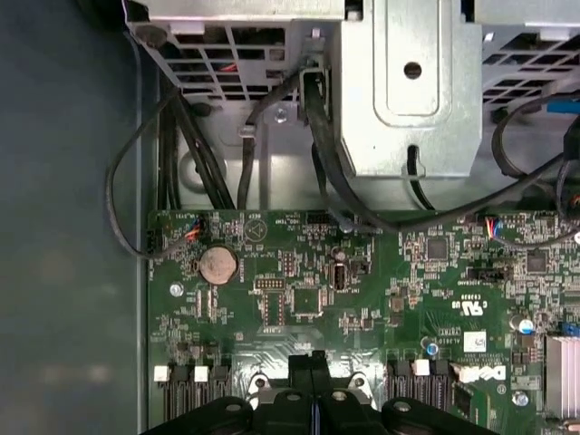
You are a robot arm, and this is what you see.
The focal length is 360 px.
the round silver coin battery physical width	2.2 centimeters
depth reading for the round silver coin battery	19.4 centimeters
